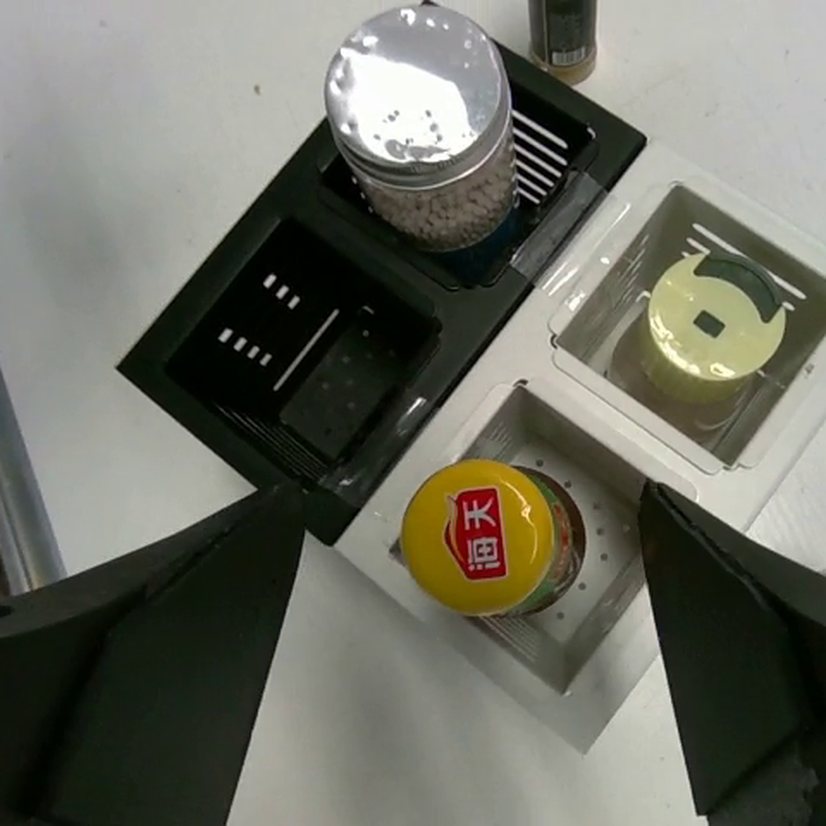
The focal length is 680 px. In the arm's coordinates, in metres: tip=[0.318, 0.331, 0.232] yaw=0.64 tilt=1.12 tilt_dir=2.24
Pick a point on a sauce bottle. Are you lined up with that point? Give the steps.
Sauce bottle: at (482, 537)
Going straight down, the gripper lands at: (470, 498)
Error right in the picture ≈ 0.003 m
Error up in the picture ≈ -0.009 m
Picture right, in the arm's axes = (cos(yaw), sin(yaw)) = (cos(0.64), sin(0.64)) = (0.802, 0.597)
Picture up, in the arm's axes = (-sin(yaw), cos(yaw)) = (-0.597, 0.802)
Move = error right × picture right + error up × picture up = 0.003 × (0.802, 0.597) + (-0.009) × (-0.597, 0.802) = (0.008, -0.005) m
New position = tip + move = (0.318, 0.331) + (0.008, -0.005) = (0.326, 0.326) m
Distance to move = √(0.008² + (-0.005)²) = 0.009 m
Lined up (within 0.02 m)? 0.009 < 0.02, so yes
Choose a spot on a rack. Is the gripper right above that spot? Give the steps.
Rack: at (818, 388)
Going straight down, the gripper lands at: (470, 498)
Error right in the picture ≈ 0.109 m
Error up in the picture ≈ 0.046 m
Picture right, in the arm's axes = (cos(yaw), sin(yaw)) = (cos(0.64), sin(0.64)) = (0.802, 0.597)
Picture up, in the arm's axes = (-sin(yaw), cos(yaw)) = (-0.597, 0.802)
Move = error right × picture right + error up × picture up = 0.109 × (0.802, 0.597) + 0.046 × (-0.597, 0.802) = (0.060, 0.102) m
New position = tip + move = (0.318, 0.331) + (0.060, 0.102) = (0.378, 0.433) m
Distance to move = √(0.060² + 0.102²) = 0.118 m
Lined up (within 0.02 m)? 0.118 ≥ 0.02, so no
